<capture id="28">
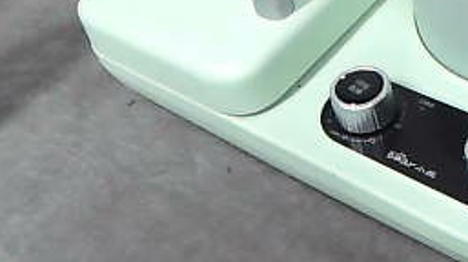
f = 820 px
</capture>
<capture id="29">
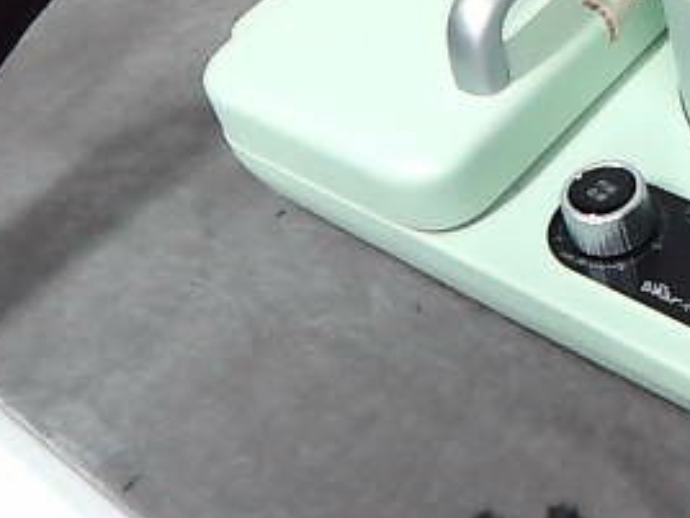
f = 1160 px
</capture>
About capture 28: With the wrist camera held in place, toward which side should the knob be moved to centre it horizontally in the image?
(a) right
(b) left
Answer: b
